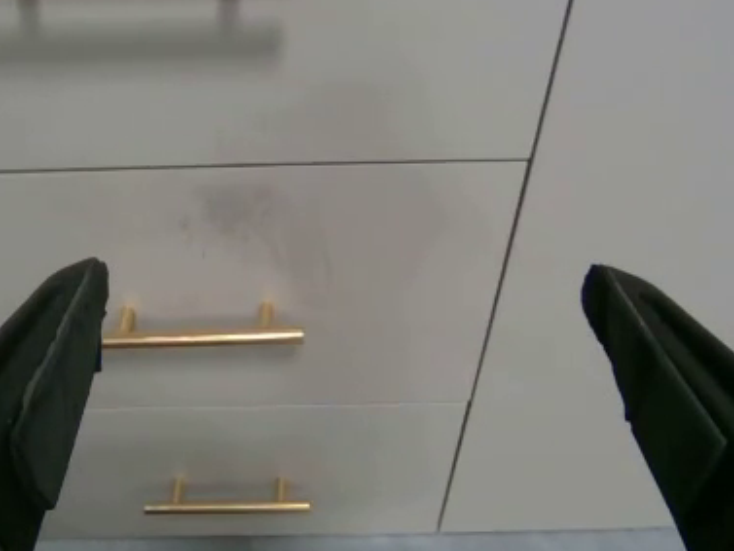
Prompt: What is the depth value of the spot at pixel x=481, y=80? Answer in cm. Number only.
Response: 30.5

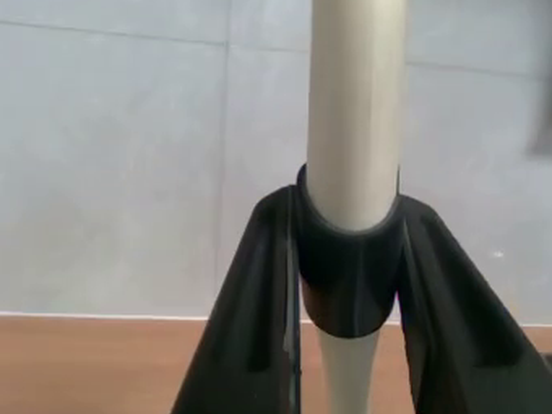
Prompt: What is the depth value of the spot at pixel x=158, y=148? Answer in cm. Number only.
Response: 71.8

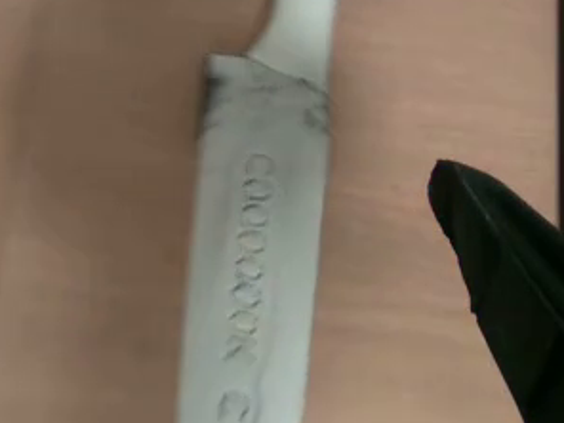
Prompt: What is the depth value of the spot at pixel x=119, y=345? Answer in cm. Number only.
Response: 21.7

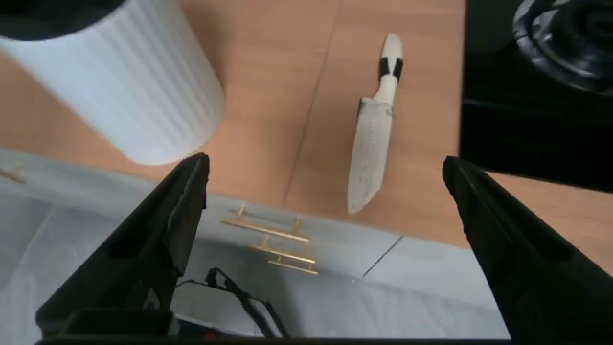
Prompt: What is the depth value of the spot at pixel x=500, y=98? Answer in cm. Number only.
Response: 43.8

